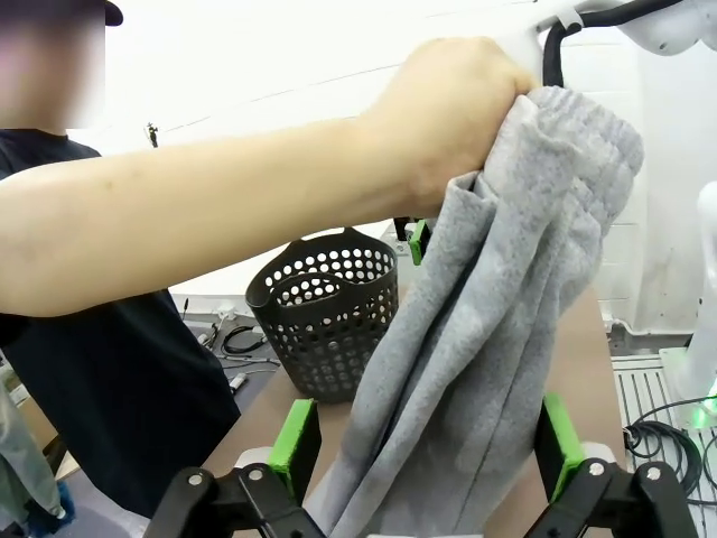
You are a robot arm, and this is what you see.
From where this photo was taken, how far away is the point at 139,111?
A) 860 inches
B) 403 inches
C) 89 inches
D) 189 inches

C) 89 inches

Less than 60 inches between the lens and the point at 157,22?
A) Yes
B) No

B) No

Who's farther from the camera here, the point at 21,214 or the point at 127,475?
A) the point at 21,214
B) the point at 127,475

B) the point at 127,475

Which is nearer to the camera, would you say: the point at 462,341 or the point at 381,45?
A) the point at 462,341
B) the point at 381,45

A) the point at 462,341

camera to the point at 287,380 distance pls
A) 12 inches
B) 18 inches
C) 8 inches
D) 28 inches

D) 28 inches

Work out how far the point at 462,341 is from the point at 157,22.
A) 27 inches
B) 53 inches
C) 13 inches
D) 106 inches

D) 106 inches

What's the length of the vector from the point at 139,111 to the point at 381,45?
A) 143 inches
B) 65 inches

B) 65 inches

